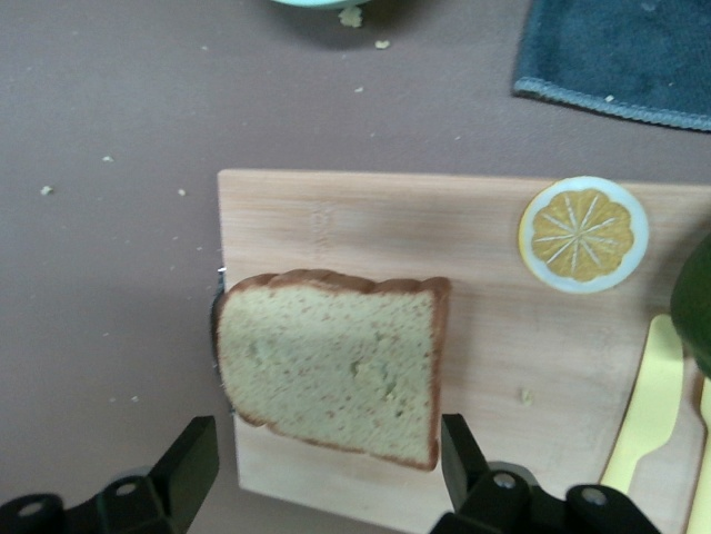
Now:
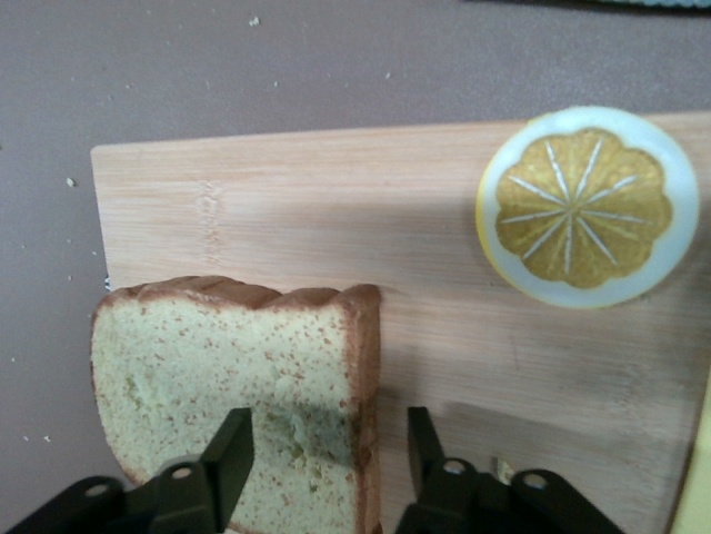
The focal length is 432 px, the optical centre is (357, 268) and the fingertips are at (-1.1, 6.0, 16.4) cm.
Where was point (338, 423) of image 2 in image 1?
[422, 368]
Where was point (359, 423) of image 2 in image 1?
[436, 367]
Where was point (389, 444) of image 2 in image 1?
[448, 383]
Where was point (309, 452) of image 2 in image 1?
[398, 389]
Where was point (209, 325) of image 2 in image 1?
[328, 304]
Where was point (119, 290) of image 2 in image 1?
[249, 279]
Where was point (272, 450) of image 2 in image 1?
[370, 389]
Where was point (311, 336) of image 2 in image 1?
[407, 311]
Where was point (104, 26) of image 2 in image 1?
[229, 78]
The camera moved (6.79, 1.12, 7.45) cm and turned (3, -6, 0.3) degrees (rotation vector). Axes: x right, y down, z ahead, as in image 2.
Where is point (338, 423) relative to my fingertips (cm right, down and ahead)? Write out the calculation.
In image 1: (422, 368)
Lens distortion: small
Without the rotation = (422, 368) rotated by (-3, 6, -0.3) degrees = (471, 394)
Shift in x = 471 − 338 = 133 px
Pixels from centre = 471 − 357 = 114 px
Depth = (focal length × move right − pixels from centre × move ahead) / shift = (432 × 6.79 − 114 × 7.45) / 133 = (2933.28 − 849.3) / 133 = 2083.98 / 133 = 15.7 cm
Right of the camera = (x − centre x) × depth / focal length = (338 − 357) × 15.7 / 432 = -0.7 cm
Down from the camera = (y − centre y) × depth / focal length = (423 − 268) × 15.7 / 432 = 5.6 cm
Offset = (right, down, depth) − fingertips = (-0.7, 5.6, 15.7) − (-1.1, 6.0, 16.4) = (0.4, -0.4, -0.7) cm
Between the fingers? yes
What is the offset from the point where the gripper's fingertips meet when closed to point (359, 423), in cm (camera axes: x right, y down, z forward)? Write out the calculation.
In image 1: (436, 367)
Lens distortion: small
Without the rotation = (436, 367) rotated by (-3, 6, -0.3) degrees = (486, 393)
Shift in x = 486 − 359 = 127 px
Pixels from centre = 486 − 357 = 129 px
Depth = (focal length × move right − pixels from centre × move ahead) / shift = (432 × 6.79 − 129 × 7.45) / 127 = (2933.28 − 961.05) / 127 = 1972.23 / 127 = 15.5 cm
Right of the camera = (x − centre x) × depth / focal length = (359 − 357) × 15.5 / 432 = 0.1 cm
Down from the camera = (y − centre y) × depth / focal length = (423 − 268) × 15.5 / 432 = 5.6 cm
Offset = (right, down, depth) − fingertips = (0.1, 5.6, 15.5) − (-1.1, 6.0, 16.4) = (1.2, -0.4, -0.9) cm
Between the fingers? yes
